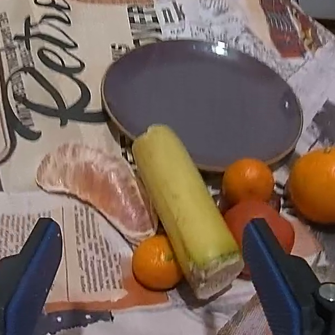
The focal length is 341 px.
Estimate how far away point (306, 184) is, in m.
0.23
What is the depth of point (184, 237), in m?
0.18
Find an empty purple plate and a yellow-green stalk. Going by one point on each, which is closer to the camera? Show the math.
Empty purple plate: at (208, 90), depth ≈ 34.4 cm
Yellow-green stalk: at (183, 206), depth ≈ 19.0 cm
Depths: 19.0 < 34.4
Closer: yellow-green stalk
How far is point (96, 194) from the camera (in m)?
0.24
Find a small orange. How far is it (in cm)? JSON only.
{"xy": [248, 180], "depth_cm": 22.4}
